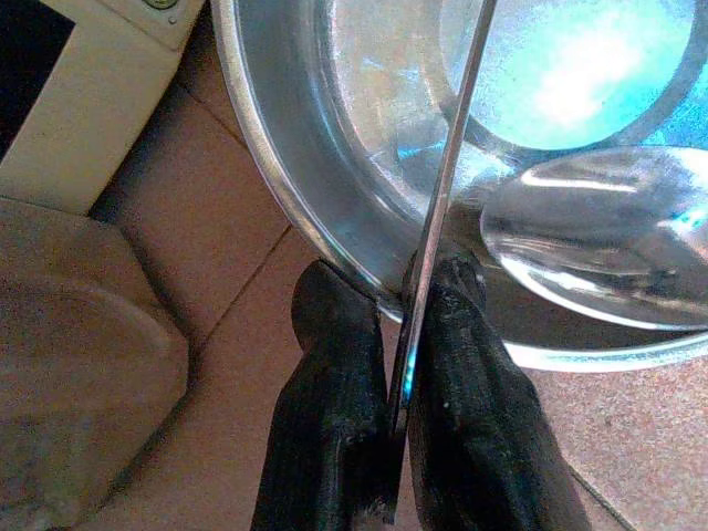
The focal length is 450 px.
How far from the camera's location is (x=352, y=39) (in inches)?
5.63

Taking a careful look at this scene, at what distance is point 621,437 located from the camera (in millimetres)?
112

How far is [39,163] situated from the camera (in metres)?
0.191

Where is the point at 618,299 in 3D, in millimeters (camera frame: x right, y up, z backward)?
(64, -9, -108)

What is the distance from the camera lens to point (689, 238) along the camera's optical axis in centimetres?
10.7

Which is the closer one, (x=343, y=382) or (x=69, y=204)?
(x=343, y=382)

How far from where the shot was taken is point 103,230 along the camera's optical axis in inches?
8.09

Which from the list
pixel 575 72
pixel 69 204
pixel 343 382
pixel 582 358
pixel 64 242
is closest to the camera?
pixel 343 382

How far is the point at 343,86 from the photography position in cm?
14.5

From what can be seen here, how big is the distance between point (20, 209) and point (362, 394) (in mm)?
183

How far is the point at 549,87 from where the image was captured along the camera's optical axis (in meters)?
0.135

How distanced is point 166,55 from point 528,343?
0.188 meters

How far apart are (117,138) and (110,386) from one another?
11.2 cm

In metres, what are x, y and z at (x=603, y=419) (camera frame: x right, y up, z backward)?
(0.062, -0.040, -0.112)

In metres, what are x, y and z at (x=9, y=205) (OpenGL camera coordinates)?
(-0.139, 0.024, -0.175)

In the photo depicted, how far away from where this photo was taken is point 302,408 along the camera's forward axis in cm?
6.1

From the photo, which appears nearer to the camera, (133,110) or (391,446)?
(391,446)

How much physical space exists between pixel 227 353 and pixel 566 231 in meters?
0.134

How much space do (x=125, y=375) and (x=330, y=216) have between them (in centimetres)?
11.7

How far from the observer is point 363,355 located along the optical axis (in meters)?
0.067

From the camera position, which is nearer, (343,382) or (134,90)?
(343,382)

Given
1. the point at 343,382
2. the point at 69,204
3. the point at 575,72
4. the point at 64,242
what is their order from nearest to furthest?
the point at 343,382 < the point at 575,72 < the point at 64,242 < the point at 69,204
